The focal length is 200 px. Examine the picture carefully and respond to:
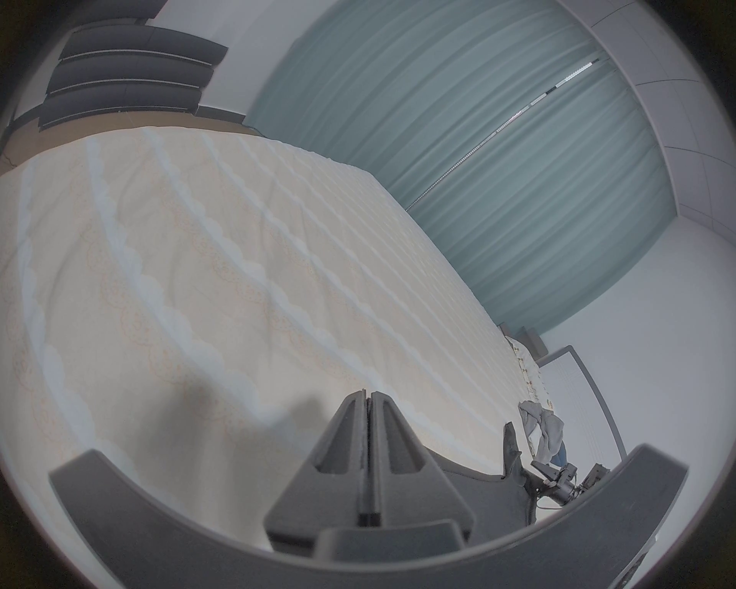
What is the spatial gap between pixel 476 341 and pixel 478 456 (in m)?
0.383

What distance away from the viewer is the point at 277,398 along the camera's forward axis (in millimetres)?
112

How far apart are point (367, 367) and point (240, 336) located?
0.117m

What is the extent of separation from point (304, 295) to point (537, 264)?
1.792 meters

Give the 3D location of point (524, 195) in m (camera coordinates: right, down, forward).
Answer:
(1.102, -0.690, 1.076)

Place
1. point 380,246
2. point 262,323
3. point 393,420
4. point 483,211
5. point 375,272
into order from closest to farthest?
point 393,420, point 262,323, point 375,272, point 380,246, point 483,211

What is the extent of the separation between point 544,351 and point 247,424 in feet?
7.514

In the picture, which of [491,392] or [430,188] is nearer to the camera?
[491,392]

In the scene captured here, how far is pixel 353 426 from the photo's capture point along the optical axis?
0.067 metres

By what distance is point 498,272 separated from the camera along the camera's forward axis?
4.505 ft

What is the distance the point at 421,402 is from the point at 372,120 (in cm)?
160.5

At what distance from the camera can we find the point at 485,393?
37.9 centimetres

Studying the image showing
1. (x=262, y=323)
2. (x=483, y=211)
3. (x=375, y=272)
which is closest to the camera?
(x=262, y=323)

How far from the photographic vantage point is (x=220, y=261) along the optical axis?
13.6cm

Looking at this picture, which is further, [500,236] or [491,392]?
[500,236]

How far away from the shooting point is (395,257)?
0.433 metres

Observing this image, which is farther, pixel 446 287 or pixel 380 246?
pixel 446 287

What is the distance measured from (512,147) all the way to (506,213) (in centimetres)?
46.8

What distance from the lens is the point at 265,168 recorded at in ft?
0.859

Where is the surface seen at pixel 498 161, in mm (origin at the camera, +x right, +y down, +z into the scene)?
(887, -891, 1027)

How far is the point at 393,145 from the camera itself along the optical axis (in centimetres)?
115.2

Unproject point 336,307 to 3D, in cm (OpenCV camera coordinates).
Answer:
(-3.2, 1.4, 20.6)

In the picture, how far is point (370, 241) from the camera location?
0.386 m
